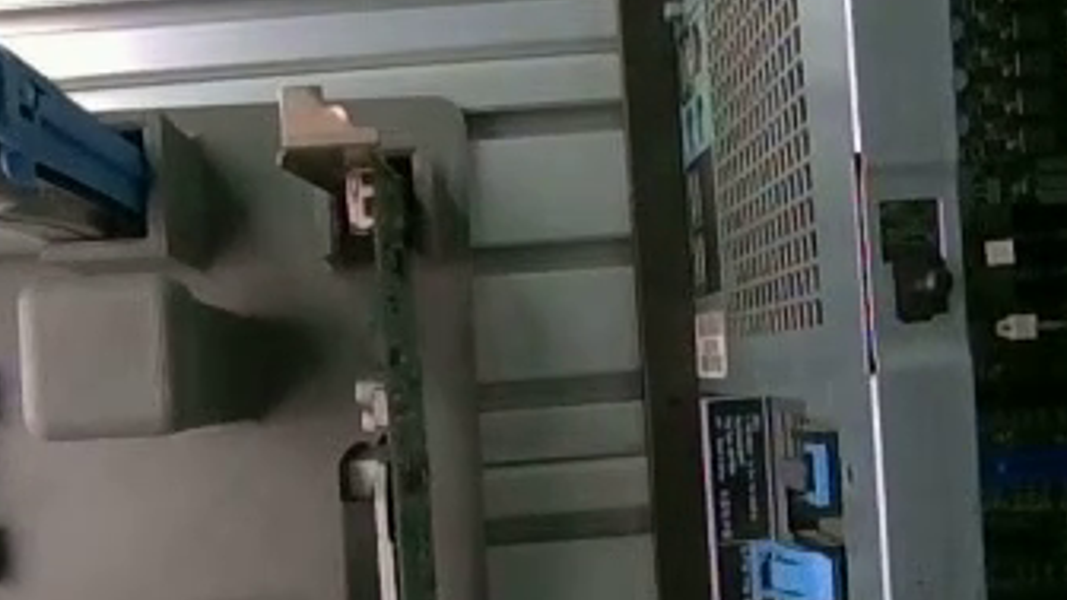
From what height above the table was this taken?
Approx. 359 millimeters
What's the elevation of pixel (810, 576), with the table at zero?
Approx. 126 millimeters
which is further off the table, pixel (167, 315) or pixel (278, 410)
Pixel (167, 315)
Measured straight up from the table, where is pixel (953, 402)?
Approx. 155 millimeters
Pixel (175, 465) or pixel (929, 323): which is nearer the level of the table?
Pixel (175, 465)
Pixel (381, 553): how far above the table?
Approx. 72 millimeters
